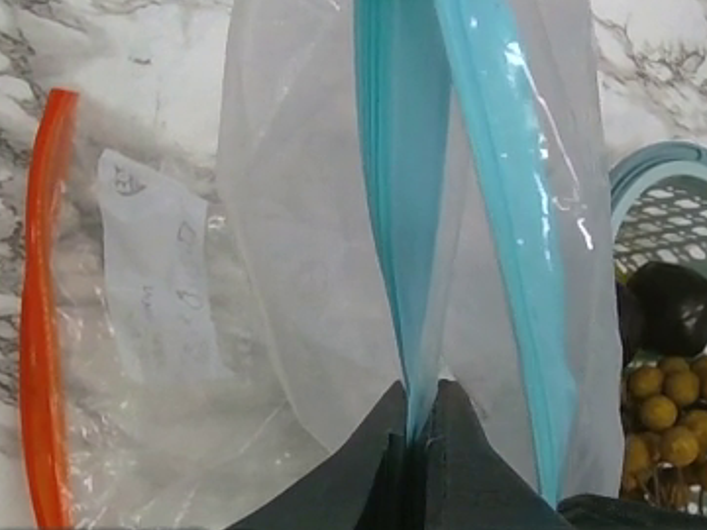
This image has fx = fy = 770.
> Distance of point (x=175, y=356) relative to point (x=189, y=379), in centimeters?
1.5 cm.
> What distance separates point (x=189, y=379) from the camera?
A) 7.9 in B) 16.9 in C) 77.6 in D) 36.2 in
B
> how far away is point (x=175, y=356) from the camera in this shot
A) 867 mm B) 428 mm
B
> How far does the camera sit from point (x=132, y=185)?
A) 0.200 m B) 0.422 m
B
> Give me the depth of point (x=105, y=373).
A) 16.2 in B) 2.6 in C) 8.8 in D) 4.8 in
A
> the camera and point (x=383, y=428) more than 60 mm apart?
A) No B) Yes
B
